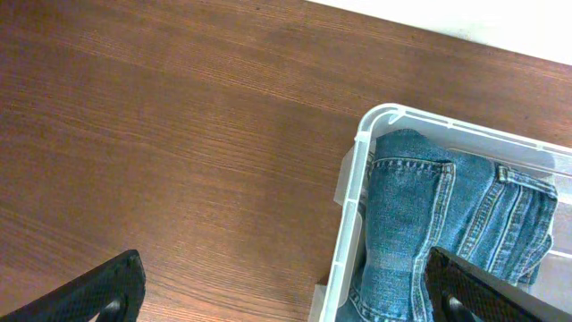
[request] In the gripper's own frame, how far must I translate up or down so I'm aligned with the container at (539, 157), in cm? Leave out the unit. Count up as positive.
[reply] -3.9
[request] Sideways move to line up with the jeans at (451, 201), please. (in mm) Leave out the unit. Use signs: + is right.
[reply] 143
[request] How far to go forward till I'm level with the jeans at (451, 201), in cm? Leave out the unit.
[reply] 13.9
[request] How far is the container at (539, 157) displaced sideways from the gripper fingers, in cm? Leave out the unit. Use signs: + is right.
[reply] 22.7
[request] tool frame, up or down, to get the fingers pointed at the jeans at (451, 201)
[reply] down
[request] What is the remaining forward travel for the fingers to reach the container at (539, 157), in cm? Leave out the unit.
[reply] 16.4
